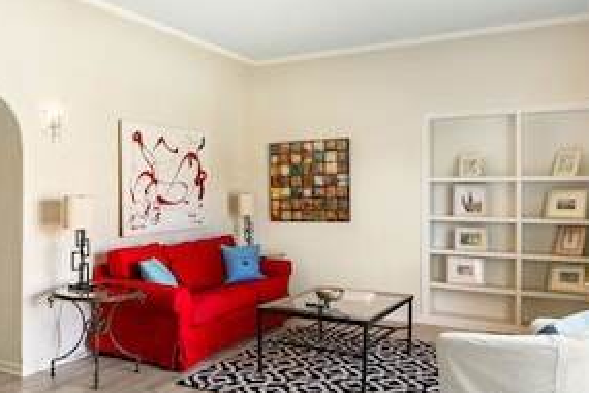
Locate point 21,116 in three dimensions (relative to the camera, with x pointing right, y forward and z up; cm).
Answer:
(-197, 407, 58)

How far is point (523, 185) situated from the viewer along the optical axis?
632 cm

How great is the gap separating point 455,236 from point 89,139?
3768 millimetres

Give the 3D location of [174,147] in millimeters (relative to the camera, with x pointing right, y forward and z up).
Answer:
(-1195, 5846, 473)

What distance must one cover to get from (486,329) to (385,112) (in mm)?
2299

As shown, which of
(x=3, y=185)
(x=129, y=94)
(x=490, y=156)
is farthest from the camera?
(x=490, y=156)

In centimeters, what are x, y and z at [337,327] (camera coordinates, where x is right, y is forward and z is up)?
(35, 599, -125)

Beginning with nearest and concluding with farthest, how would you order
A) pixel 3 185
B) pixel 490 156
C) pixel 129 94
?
pixel 3 185 → pixel 129 94 → pixel 490 156

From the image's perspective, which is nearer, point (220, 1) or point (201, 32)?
point (220, 1)

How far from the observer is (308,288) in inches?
272

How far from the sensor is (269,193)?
280 inches

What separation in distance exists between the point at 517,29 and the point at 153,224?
3770 mm

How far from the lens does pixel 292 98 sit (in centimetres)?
702

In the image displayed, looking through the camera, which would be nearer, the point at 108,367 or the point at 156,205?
the point at 108,367

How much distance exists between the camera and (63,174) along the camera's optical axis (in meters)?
4.50

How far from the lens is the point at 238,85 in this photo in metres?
7.07

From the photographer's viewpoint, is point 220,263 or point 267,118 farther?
point 267,118

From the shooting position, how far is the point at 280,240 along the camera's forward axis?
7.06 metres

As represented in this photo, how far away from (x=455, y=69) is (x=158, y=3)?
3051 mm

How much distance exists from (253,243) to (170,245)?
1.52 meters

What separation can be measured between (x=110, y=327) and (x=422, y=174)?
3.45m

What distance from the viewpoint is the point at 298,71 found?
699cm

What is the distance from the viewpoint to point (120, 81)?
511 centimetres
